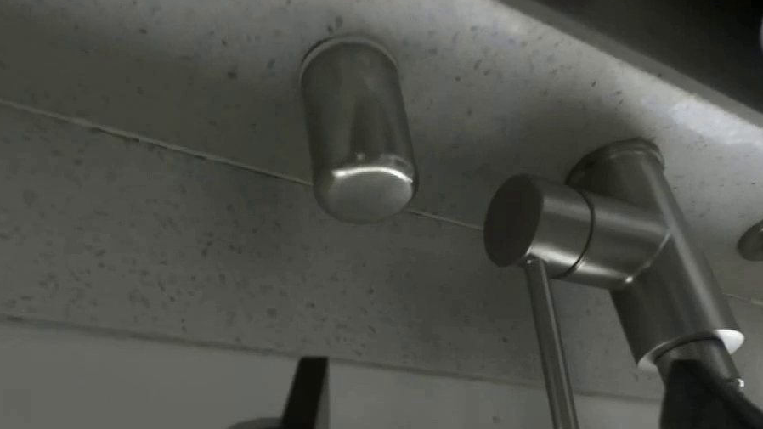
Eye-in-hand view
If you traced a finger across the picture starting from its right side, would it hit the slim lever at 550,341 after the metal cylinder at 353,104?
no
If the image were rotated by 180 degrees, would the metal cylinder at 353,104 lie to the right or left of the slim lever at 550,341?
right
